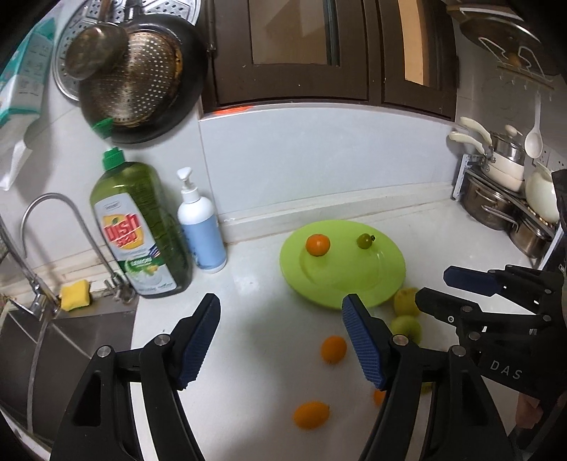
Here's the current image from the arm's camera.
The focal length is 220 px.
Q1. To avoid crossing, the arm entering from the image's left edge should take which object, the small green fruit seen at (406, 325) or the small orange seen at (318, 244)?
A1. the small orange

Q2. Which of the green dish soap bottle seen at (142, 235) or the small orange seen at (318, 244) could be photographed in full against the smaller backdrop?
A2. the small orange

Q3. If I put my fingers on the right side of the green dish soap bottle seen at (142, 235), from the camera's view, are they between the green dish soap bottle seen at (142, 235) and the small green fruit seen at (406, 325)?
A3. yes

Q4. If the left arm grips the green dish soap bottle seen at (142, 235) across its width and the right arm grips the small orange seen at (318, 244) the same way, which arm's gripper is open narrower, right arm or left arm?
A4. right arm

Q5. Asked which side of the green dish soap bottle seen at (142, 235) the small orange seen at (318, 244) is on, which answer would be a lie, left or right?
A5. left

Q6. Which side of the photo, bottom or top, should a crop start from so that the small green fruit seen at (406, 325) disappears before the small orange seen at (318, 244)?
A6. bottom

